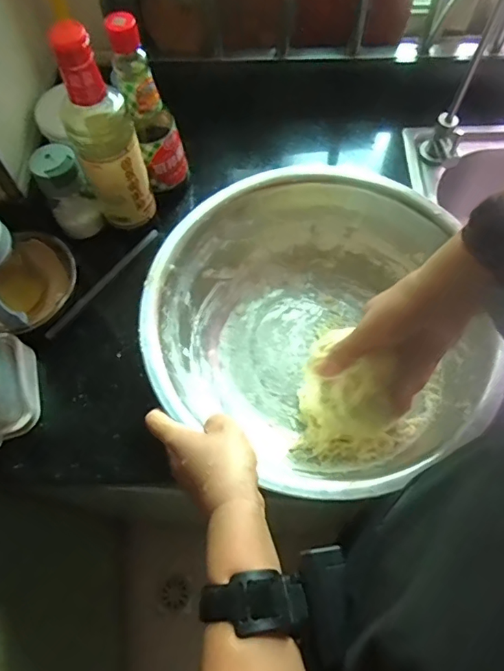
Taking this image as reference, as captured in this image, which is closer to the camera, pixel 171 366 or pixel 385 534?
pixel 385 534

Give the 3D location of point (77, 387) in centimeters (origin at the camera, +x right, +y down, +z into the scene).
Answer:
(-19.4, 5.8, 54.4)

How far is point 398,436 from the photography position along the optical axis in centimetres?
48.4

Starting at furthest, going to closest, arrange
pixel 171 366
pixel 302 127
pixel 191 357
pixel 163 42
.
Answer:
pixel 302 127, pixel 163 42, pixel 191 357, pixel 171 366

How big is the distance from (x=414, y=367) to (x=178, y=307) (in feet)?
0.80

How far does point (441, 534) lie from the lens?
249 millimetres

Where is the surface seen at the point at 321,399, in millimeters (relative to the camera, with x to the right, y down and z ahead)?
(64, 60, 457)

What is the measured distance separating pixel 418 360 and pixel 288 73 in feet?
1.65

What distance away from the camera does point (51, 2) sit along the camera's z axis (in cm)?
56.1

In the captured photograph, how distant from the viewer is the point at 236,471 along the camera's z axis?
14.31 inches

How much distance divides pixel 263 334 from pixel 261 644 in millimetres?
327

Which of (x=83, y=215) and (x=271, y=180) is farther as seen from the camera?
(x=83, y=215)

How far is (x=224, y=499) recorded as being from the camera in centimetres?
34.8

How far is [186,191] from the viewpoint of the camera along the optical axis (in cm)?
64.7

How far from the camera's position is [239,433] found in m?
0.39

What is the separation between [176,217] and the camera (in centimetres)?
64.8

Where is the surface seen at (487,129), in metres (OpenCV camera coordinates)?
(0.337, -0.295, 0.700)

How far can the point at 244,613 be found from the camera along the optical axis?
0.30 metres

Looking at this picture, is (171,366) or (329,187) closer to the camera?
(171,366)

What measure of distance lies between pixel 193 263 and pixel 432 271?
0.26 metres

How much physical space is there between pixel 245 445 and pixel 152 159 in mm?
373

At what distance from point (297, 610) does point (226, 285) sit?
355mm

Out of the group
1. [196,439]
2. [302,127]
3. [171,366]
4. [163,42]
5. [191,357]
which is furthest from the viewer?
[302,127]
